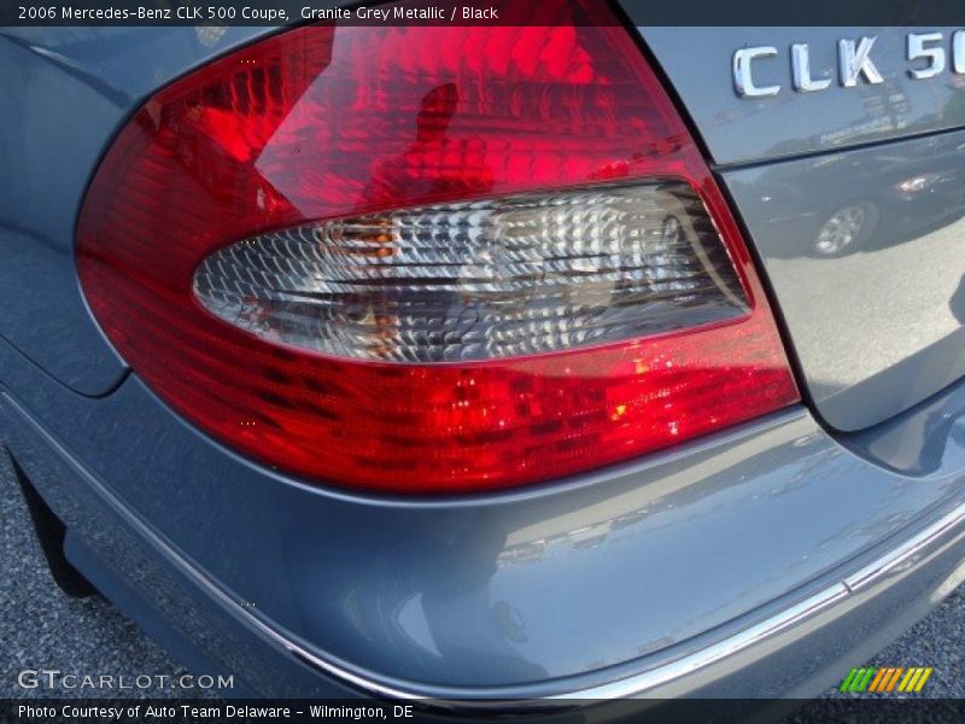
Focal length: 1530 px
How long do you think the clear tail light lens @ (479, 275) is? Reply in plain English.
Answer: Taking its longest dimension, the clear tail light lens @ (479, 275) measures about 0.270m.
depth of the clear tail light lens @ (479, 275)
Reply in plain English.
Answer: Looking through the camera, the clear tail light lens @ (479, 275) is about 0.771m away.
